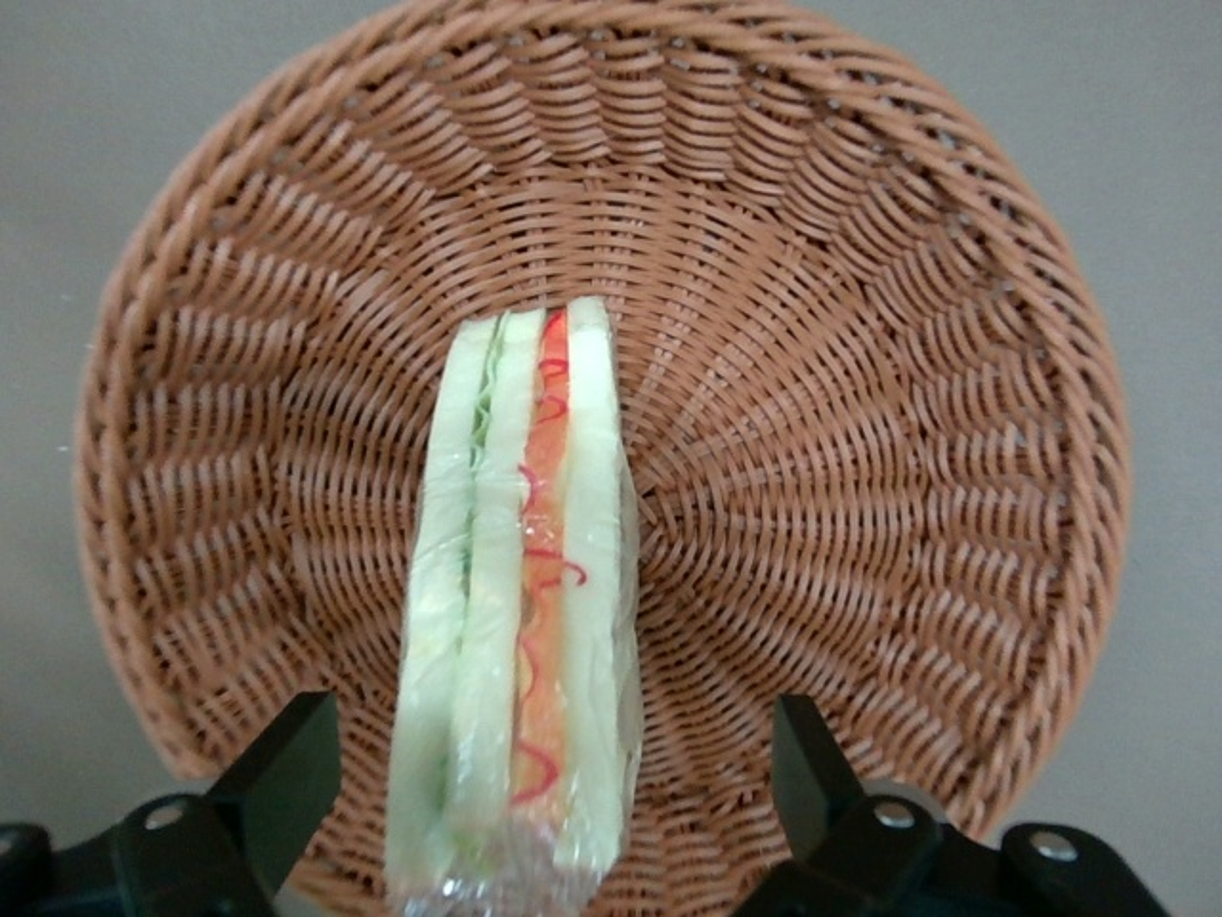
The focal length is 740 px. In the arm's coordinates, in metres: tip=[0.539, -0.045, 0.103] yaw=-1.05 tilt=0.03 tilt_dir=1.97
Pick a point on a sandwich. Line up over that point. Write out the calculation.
Sandwich: at (518, 633)
Spot straight below the gripper: (561, 705)
Offset right in the image ≈ -0.009 m
Offset up in the image ≈ 0.017 m
Image right, in the arm's axes = (cos(yaw), sin(yaw)) = (cos(-1.05), sin(-1.05)) = (0.498, -0.867)
Image up, in the arm's axes = (-sin(yaw), cos(yaw)) = (0.867, 0.498)
Move = offset right × image right + offset up × image up = -0.009 × (0.498, -0.867) + 0.017 × (0.867, 0.498) = (0.010, 0.016) m
Target = tip + move = (0.539, -0.045) + (0.010, 0.016) = (0.549, -0.029) m
Length of the move = √(0.010² + 0.016²) = 0.019 m
Lined up before the move (within 0.02 m)? 0.019 < 0.02, so yes
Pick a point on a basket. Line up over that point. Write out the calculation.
Basket: at (860, 383)
Spot straight below the gripper: (561, 705)
Offset right in the image ≈ 0.090 m
Offset up in the image ≈ 0.066 m
Image right, in the arm's axes = (cos(yaw), sin(yaw)) = (cos(-1.05), sin(-1.05)) = (0.498, -0.867)
Image up, in the arm's axes = (-sin(yaw), cos(yaw)) = (0.867, 0.498)
Move = offset right × image right + offset up × image up = 0.090 × (0.498, -0.867) + 0.066 × (0.867, 0.498) = (0.102, -0.045) m
Target = tip + move = (0.539, -0.045) + (0.102, -0.045) = (0.641, -0.090) m
Length of the move = √(0.102² + (-0.045)²) = 0.111 m
Lined up before the move (within 0.02 m)? 0.111 ≥ 0.02, so no
